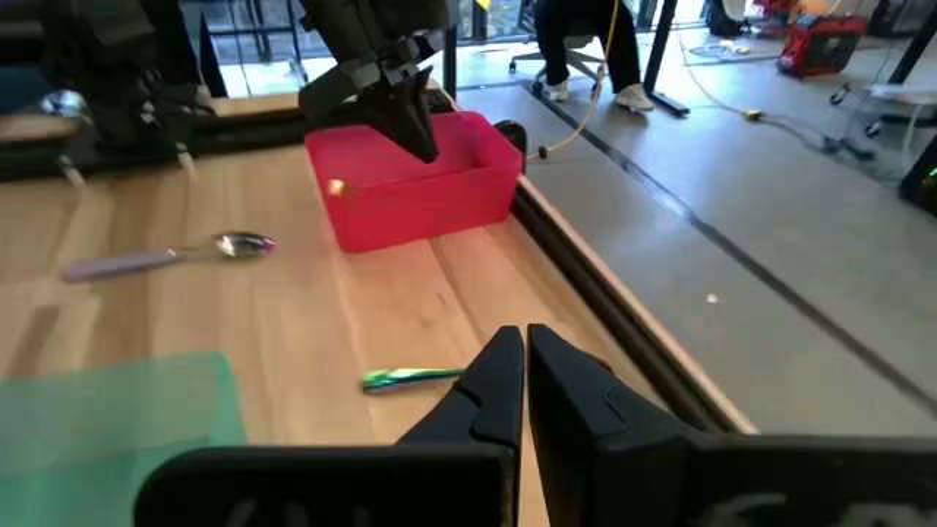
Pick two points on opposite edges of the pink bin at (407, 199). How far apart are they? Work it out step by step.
Real size ≈ 18.1 cm
Edge pixels: (322, 195), (521, 155)
Apparent size = √((521 - 322)² + (195 - 155)²) = 203 px
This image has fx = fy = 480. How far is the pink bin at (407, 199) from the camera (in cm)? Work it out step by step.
Depth = focal length × real size / apparent size = 480 × 18.1 / 203 = 42.8 cm
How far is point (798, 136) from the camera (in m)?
2.68
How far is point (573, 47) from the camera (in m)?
2.95
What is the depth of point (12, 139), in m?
0.53
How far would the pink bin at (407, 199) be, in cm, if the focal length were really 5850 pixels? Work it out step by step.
Depth = focal length × real size / apparent size = 5850 × 18.1 / 203 = 521.6 cm
